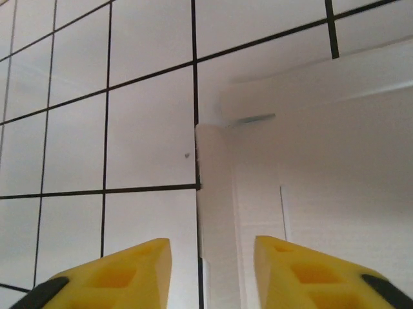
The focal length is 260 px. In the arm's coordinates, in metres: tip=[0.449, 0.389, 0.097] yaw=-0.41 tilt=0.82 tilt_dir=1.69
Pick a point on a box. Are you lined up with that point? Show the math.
Box: at (323, 161)
Spot straight below the gripper: (270, 234)
Offset right in the picture ~ 0.035 m
Offset up in the picture ~ 0.042 m
Picture right, in the arm's axes = (cos(yaw), sin(yaw)) = (cos(-0.41), sin(-0.41)) = (0.917, -0.399)
Picture up, in the arm's axes = (-sin(yaw), cos(yaw)) = (0.399, 0.917)
Move = offset right * picture right + offset up * picture up = 0.035 * (0.917, -0.399) + 0.042 * (0.399, 0.917) = (0.049, 0.025) m
New position = tip + move = (0.449, 0.389) + (0.049, 0.025) = (0.498, 0.414) m
Length of the move = sqrt(0.049**2 + 0.025**2) = 0.055 m
Lined up (within 0.02 m)? 0.055 >= 0.02, so no
